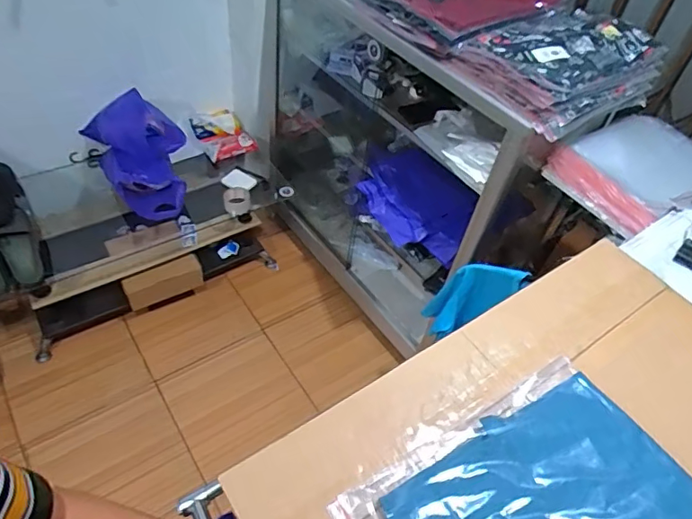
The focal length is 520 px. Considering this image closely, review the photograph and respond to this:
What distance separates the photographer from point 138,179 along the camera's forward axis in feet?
5.233

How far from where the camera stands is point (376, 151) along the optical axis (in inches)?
73.81

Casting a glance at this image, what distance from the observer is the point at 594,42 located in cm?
109.4

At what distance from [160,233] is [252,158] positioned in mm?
459

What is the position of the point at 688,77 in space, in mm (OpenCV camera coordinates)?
(1272, -675, 1917)

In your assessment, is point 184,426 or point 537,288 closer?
point 537,288

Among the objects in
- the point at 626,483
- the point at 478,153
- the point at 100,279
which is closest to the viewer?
the point at 626,483

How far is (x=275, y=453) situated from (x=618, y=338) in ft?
1.708

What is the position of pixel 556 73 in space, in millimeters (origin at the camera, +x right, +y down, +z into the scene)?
(406, -359, 995)

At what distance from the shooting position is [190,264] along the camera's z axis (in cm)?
175.5

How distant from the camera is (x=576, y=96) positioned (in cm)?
101.2

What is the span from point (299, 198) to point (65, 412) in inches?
42.10

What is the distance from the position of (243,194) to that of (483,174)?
2.837ft

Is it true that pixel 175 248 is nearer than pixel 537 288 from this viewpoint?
No

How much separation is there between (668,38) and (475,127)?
1268 millimetres

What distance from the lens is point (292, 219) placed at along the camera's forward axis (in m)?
2.081

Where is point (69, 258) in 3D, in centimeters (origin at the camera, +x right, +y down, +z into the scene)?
(-94.3, -0.5, 176.3)

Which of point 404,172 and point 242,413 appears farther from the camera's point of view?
point 242,413

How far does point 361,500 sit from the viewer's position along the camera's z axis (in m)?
0.568

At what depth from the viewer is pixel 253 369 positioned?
70.12 inches

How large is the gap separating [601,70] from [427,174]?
21.27 inches

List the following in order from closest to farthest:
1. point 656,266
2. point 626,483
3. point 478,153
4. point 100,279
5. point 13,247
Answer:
point 626,483
point 656,266
point 478,153
point 13,247
point 100,279

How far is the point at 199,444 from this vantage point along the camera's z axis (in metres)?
1.608
